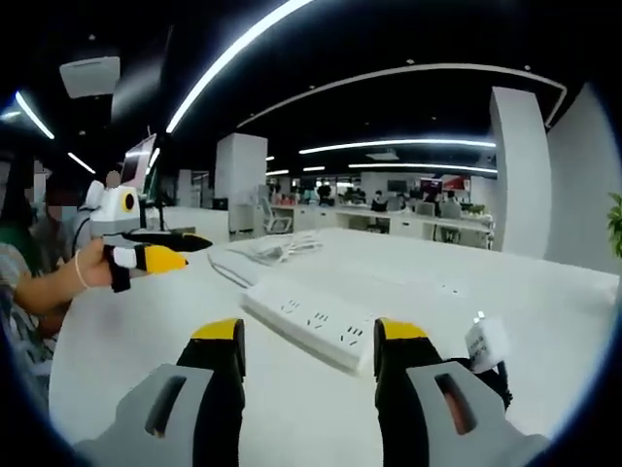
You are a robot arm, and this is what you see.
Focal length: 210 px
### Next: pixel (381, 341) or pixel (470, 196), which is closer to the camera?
Pixel (381, 341).

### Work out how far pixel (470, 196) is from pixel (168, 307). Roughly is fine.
About 5.7 meters.

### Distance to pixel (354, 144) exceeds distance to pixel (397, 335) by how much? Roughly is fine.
About 4.3 meters.

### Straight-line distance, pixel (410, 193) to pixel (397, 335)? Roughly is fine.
About 4.9 meters.

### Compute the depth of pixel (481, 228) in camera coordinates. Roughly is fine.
About 1.7 meters.

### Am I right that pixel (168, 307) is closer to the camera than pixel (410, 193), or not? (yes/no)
Yes.

